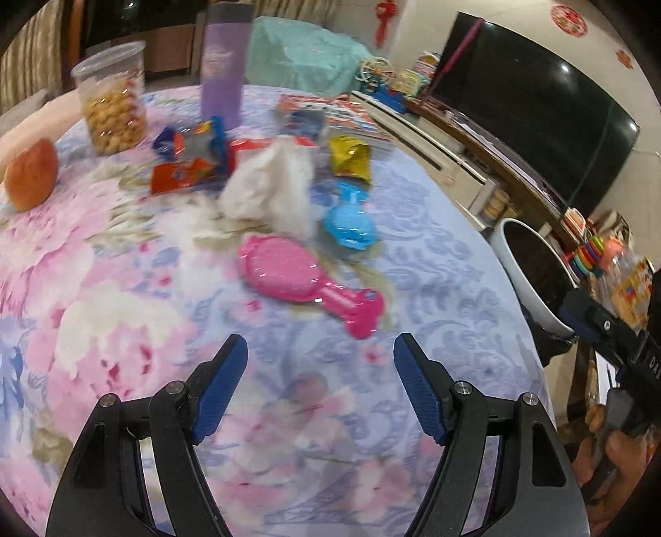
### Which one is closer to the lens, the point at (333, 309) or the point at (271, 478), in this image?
Closer: the point at (271, 478)

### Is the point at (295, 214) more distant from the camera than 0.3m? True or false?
false

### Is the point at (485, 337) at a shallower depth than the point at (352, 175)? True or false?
true

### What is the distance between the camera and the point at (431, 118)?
I'd say 1.110m.

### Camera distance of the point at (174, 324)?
I'd estimate 0.135m.

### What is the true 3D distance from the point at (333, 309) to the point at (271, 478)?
Straight line: 0.110m.

